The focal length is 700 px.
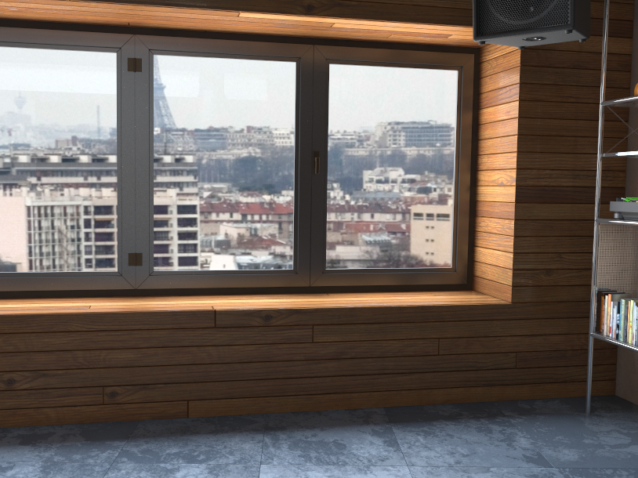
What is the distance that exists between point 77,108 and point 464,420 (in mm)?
2523

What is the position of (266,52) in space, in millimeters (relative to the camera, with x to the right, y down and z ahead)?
(-288, -1017, 3777)

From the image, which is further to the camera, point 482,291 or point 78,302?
point 482,291

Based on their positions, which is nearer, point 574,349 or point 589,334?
point 589,334

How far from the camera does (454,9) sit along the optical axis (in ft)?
11.6

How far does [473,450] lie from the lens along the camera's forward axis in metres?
3.03

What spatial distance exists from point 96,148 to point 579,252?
2.65 m

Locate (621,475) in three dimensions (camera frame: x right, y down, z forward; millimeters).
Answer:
(1206, 944, 2813)

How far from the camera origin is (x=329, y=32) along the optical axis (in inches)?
146

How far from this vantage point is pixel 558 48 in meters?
3.69

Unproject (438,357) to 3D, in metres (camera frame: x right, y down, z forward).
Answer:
(0.62, 0.62, 3.66)

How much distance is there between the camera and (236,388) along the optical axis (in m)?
3.42

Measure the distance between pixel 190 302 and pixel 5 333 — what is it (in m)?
0.88

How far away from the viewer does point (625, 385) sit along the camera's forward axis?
384cm

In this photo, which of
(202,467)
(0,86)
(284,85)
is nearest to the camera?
(202,467)

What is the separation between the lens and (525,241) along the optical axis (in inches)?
147

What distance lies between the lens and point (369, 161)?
3.98m

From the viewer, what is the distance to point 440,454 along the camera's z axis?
2989mm

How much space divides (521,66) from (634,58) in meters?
0.65

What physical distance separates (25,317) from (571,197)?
9.30ft

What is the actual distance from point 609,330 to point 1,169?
10.4 ft

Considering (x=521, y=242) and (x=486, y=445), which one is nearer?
(x=486, y=445)

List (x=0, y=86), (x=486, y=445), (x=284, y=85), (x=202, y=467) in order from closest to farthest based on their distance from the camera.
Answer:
(x=202, y=467), (x=486, y=445), (x=0, y=86), (x=284, y=85)
